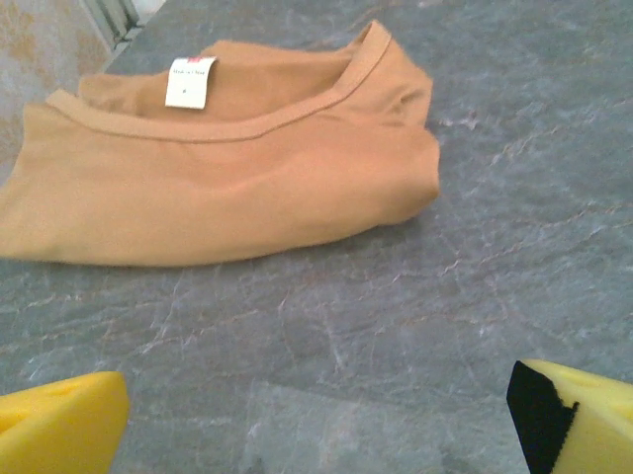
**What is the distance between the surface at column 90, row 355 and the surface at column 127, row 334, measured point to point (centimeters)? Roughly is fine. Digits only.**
2

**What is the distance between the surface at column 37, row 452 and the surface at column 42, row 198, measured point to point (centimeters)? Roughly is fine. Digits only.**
18

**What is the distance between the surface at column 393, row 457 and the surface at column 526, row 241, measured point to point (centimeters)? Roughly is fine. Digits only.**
11

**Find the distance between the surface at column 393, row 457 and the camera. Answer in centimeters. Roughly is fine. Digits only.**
14

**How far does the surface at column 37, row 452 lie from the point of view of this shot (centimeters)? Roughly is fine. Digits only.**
6

